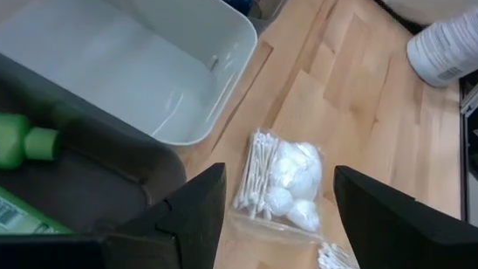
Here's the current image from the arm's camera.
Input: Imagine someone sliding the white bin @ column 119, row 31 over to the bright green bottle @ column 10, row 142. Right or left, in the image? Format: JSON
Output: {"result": "left"}
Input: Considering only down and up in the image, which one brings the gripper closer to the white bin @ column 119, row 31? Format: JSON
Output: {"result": "up"}
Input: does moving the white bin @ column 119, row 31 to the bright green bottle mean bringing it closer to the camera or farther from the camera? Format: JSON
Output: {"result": "closer"}
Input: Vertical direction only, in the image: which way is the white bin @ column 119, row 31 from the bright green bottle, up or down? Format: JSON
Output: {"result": "up"}
